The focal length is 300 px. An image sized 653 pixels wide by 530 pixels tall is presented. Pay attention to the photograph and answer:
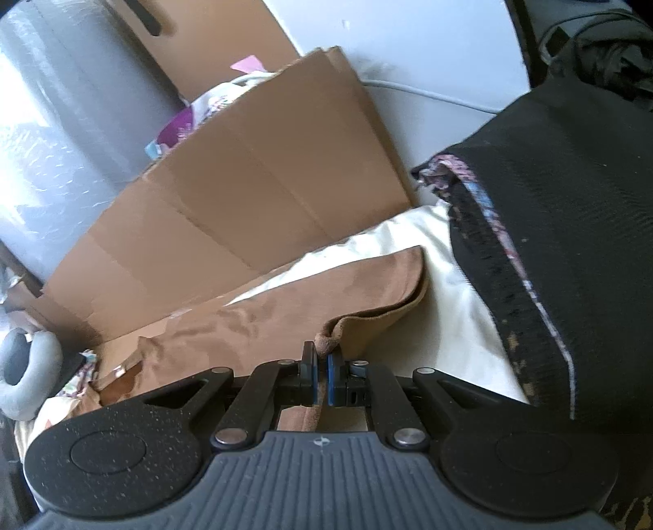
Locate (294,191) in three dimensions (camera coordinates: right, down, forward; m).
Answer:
(-0.032, -0.091, 0.311)

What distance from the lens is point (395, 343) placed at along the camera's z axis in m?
0.233

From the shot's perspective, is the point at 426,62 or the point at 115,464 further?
the point at 426,62

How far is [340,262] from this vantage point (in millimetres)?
306

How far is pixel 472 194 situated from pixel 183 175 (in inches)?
10.56

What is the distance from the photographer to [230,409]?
65 millimetres

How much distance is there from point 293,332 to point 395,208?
7.11 inches

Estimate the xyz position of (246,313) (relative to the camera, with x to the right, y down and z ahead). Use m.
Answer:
(-0.088, 0.041, 0.335)

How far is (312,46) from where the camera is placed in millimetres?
224

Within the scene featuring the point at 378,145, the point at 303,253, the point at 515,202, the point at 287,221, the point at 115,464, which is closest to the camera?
the point at 115,464

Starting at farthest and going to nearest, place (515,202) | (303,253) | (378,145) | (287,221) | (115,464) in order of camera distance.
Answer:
(303,253) → (287,221) → (378,145) → (515,202) → (115,464)

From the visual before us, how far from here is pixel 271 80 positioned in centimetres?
20.5

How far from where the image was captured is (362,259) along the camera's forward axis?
297 millimetres

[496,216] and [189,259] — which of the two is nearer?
[496,216]

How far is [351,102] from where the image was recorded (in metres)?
0.230

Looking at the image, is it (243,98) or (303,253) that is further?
(303,253)

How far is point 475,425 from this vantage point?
0.056 m

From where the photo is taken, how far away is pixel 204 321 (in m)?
0.366

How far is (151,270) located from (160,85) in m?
0.415

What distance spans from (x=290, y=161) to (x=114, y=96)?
411 millimetres

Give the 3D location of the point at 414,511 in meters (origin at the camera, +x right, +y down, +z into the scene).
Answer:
(0.015, 0.038, 0.036)

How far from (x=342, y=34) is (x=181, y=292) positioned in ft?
1.387
